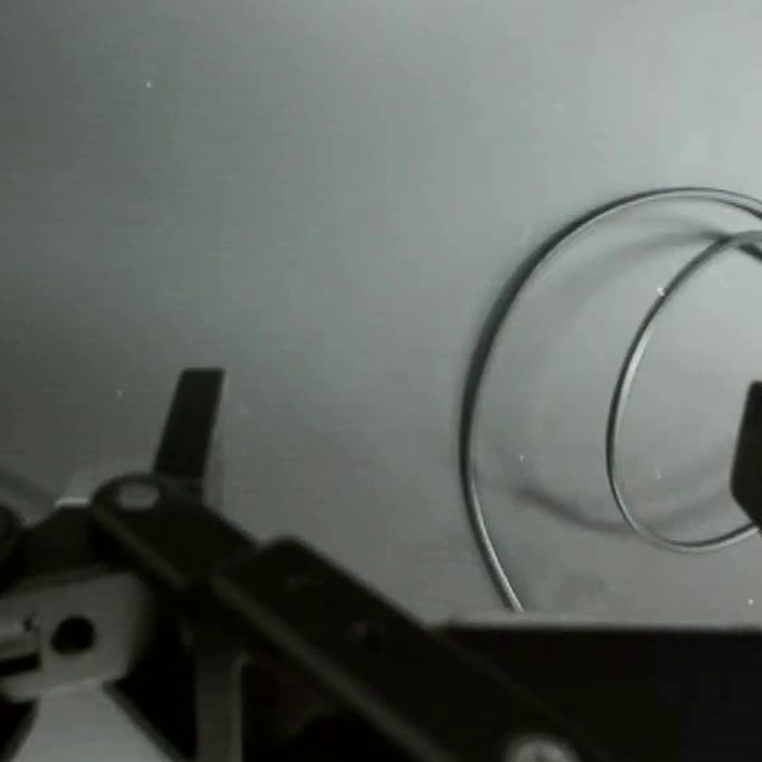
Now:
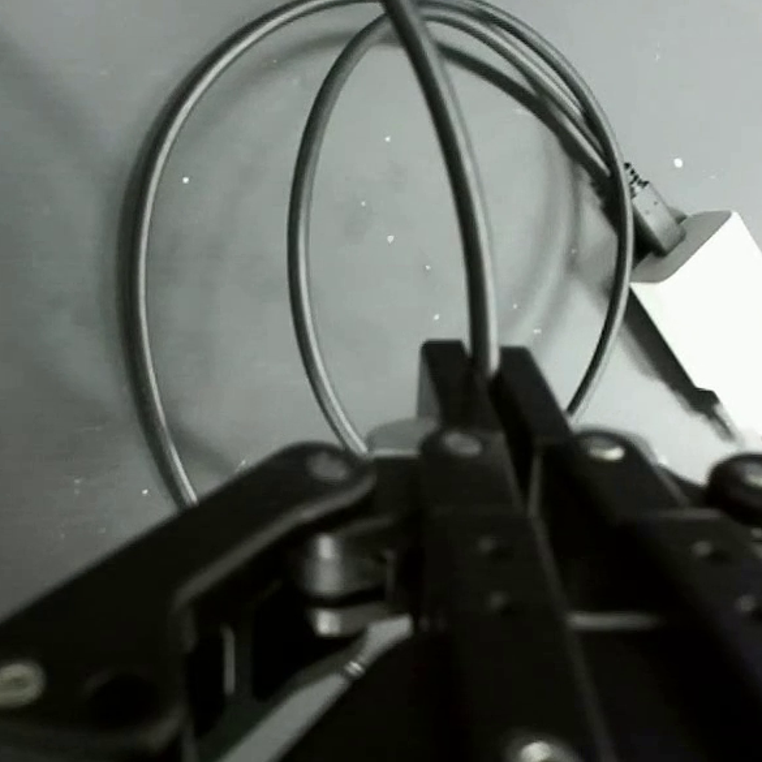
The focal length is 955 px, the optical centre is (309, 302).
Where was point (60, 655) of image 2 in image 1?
on the gripper
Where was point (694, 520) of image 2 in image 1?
on the gripper
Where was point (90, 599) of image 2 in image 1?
on the gripper
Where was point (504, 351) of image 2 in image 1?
on the gripper
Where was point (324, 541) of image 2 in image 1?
on the gripper
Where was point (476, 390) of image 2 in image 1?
on the gripper
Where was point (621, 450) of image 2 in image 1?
on the gripper
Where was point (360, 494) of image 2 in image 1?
on the gripper
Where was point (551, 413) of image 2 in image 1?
on the gripper
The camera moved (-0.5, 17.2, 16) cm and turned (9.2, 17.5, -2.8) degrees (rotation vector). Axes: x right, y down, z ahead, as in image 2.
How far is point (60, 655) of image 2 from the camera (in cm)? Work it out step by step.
Match in image 1: it moves with the camera, so can't triangulate
Depth by eye ≈ 8.8 cm
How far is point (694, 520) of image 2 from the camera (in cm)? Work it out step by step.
Match in image 1: it moves with the camera, so can't triangulate
Depth by eye ≈ 10.4 cm
